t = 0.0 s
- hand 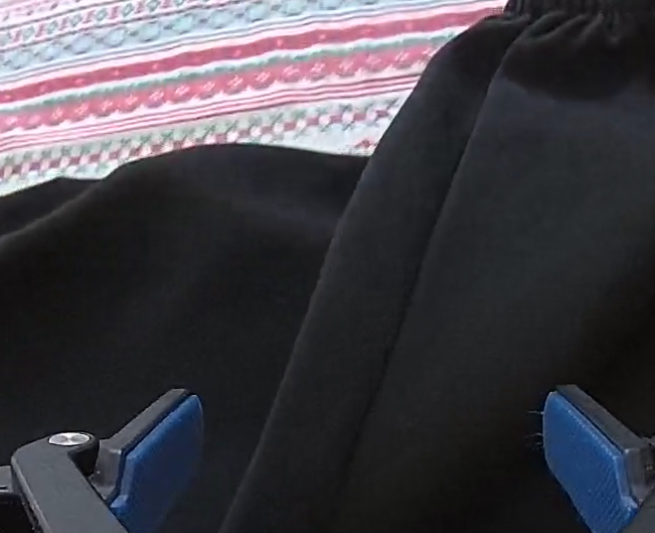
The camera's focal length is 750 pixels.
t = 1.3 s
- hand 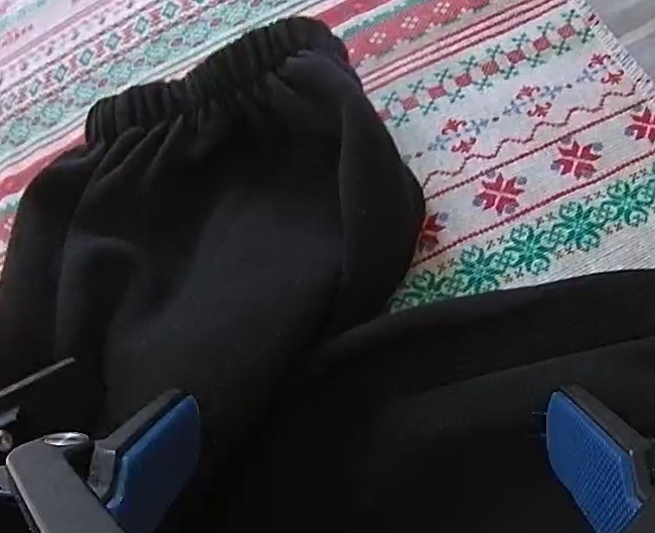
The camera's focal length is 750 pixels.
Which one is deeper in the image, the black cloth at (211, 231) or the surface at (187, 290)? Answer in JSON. {"answer": "black cloth at (211, 231)"}
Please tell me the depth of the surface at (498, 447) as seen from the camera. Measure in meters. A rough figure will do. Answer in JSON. {"answer_m": 0.16}
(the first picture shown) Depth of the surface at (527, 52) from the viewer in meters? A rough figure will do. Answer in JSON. {"answer_m": 0.30}
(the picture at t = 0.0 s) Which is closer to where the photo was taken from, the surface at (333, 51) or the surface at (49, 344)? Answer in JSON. {"answer": "surface at (49, 344)"}
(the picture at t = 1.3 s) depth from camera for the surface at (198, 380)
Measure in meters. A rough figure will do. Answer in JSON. {"answer_m": 0.18}
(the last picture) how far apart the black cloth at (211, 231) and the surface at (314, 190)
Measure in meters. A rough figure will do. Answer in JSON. {"answer_m": 0.03}
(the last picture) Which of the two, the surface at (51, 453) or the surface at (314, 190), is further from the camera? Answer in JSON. {"answer": "surface at (314, 190)"}
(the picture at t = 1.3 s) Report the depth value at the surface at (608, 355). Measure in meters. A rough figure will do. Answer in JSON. {"answer_m": 0.16}
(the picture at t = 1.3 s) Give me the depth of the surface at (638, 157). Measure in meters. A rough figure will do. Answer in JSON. {"answer_m": 0.22}
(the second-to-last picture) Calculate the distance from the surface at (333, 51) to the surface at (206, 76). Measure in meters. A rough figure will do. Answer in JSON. {"answer_m": 0.07}
